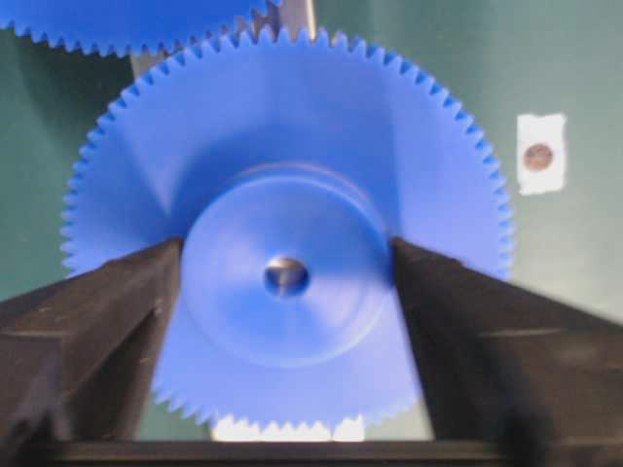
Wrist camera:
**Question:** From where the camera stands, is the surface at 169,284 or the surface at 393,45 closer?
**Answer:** That's the surface at 169,284.

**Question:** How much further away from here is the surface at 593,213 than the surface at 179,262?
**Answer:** The surface at 593,213 sits 8.0 cm further back.

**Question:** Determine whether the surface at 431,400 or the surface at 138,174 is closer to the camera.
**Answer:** The surface at 431,400 sits closer.

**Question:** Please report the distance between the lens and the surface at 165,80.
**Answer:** Around 15.2 cm.

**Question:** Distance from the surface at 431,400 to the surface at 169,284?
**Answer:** Roughly 7.1 cm in a straight line.

